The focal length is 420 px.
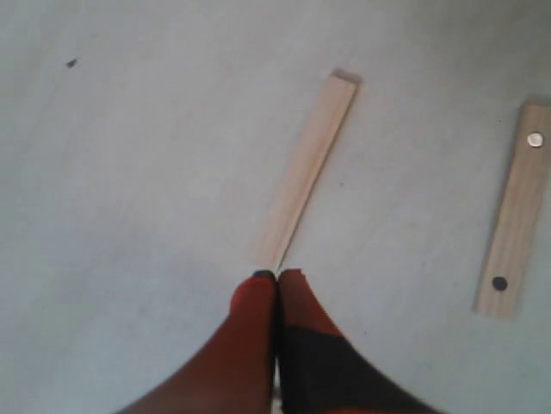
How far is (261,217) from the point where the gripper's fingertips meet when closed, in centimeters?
11.8

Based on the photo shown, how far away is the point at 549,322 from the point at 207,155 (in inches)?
7.76

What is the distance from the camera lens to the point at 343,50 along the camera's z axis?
0.773 ft

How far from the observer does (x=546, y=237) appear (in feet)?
0.705

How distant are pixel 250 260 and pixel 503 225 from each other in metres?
0.133

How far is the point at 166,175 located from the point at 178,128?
29 millimetres

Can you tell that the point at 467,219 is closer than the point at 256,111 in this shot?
Yes

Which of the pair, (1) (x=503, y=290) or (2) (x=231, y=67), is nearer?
(1) (x=503, y=290)

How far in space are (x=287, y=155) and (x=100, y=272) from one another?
128mm

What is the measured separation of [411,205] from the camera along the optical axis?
0.737 ft

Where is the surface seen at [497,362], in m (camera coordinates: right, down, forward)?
(0.111, 0.087, 0.214)

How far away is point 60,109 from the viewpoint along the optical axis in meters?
0.262

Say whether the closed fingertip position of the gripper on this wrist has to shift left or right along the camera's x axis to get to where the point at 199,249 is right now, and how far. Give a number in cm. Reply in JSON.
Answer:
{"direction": "left", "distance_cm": 4.4}

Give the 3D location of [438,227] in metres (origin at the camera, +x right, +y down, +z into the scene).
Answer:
(0.086, 0.020, 0.222)

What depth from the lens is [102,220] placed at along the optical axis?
0.823 feet

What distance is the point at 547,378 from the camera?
0.689 feet

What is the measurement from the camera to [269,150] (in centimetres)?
23.8

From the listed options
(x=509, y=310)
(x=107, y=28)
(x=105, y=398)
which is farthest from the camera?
(x=107, y=28)

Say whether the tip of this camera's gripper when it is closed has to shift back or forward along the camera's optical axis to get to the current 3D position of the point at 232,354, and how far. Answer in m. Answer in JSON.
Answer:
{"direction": "back", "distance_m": 0.045}

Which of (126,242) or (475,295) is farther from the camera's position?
(126,242)

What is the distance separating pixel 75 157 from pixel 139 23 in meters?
0.090

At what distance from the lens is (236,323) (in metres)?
0.086

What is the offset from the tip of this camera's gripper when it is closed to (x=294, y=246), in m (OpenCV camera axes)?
(0.010, 0.000, 0.113)

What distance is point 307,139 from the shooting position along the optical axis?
233 mm

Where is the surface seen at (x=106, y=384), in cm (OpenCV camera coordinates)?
(-9.4, 11.0, 24.1)

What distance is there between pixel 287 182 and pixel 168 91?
0.297 ft

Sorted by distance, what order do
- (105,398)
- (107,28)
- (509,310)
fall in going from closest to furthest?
(509,310), (105,398), (107,28)
